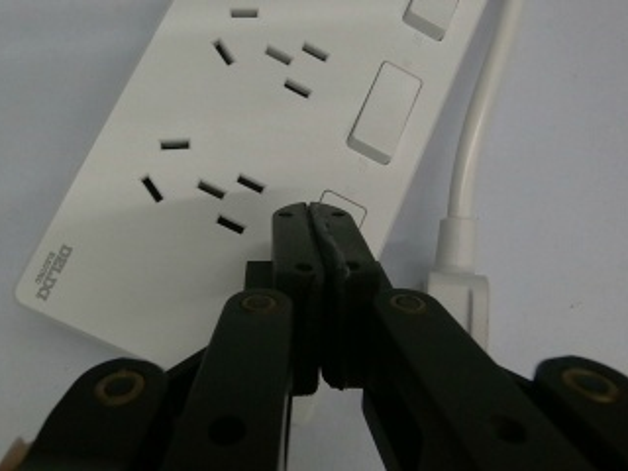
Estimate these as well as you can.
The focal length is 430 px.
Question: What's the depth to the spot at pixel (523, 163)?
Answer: Approx. 6.6 in

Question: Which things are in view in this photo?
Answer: A white power strip, a white cable with a plug and a black gripper are visible on a pale surface.

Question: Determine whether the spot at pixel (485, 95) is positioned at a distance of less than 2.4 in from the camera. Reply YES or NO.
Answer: NO

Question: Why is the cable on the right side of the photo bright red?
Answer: It is white, not red.

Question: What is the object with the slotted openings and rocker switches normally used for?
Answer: It is normally used to supply electricity to several plugged-in devices.

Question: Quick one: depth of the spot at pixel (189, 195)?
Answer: Approx. 4.5 in

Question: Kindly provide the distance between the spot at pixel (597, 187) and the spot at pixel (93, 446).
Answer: Approx. 7.5 in

